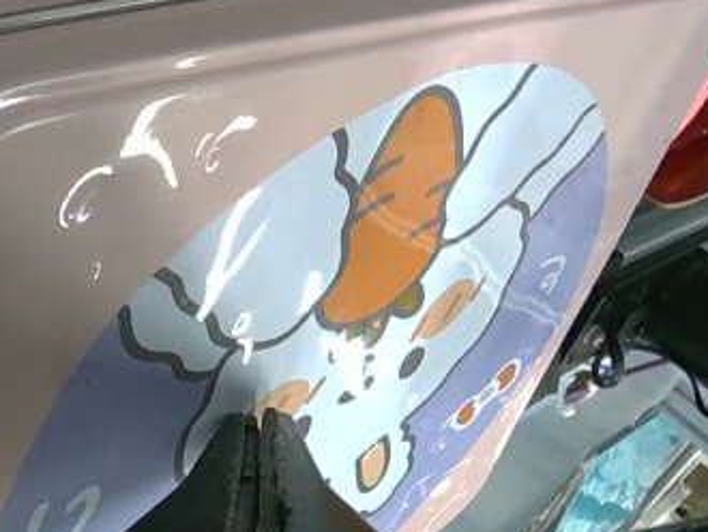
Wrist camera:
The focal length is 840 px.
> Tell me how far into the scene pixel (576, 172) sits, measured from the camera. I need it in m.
0.180 m
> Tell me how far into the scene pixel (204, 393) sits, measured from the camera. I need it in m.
0.130 m
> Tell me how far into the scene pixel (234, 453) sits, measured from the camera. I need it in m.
0.119 m
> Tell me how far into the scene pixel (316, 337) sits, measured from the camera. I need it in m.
0.145 m
